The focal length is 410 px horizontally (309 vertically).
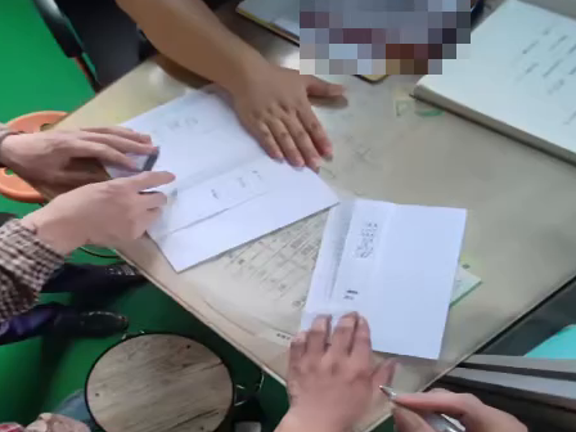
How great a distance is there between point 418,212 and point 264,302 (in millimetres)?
207

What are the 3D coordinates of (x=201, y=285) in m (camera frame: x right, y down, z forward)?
(-0.095, 0.099, 0.438)

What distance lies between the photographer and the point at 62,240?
14.96 inches

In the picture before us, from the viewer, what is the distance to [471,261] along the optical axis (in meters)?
0.468

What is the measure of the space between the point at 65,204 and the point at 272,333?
26.9cm

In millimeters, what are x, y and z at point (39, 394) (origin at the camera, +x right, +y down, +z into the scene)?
(-737, 684, 993)

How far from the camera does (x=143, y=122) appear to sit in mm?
536

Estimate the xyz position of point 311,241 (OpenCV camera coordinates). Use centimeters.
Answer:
(2.4, 3.9, 46.7)

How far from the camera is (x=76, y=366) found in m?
0.992

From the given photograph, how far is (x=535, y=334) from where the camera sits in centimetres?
43.0

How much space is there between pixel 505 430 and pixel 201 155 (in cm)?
45.0

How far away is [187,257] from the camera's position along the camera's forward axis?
1.476 feet

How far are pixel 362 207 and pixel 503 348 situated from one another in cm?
24.3

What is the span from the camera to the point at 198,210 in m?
0.478

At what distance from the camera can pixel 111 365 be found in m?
0.646

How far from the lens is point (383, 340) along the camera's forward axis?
405 millimetres
